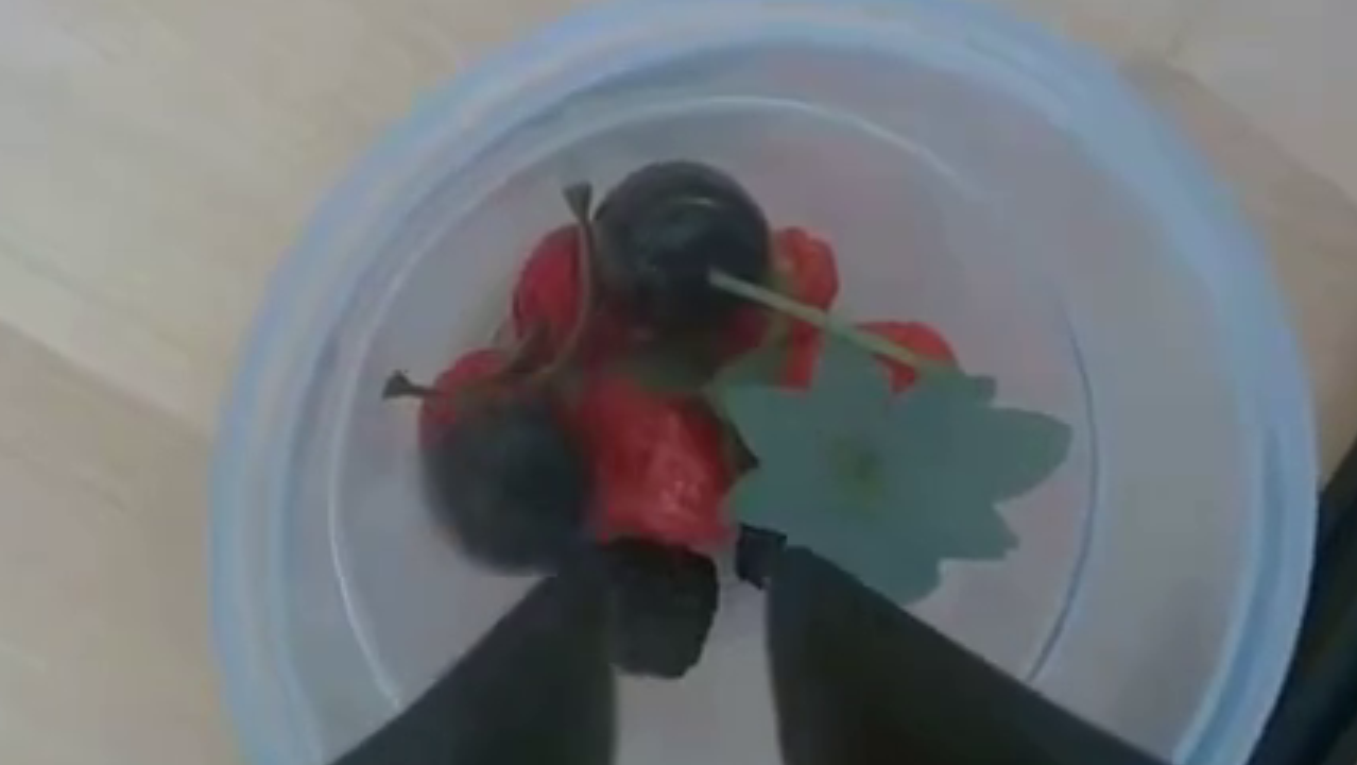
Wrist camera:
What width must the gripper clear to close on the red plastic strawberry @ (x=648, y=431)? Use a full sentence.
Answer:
The real width of the red plastic strawberry @ (x=648, y=431) is roughly 17 mm.
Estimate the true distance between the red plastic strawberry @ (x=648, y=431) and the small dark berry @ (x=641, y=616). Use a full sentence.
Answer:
The distance separating the red plastic strawberry @ (x=648, y=431) and the small dark berry @ (x=641, y=616) is roughly 25 mm.
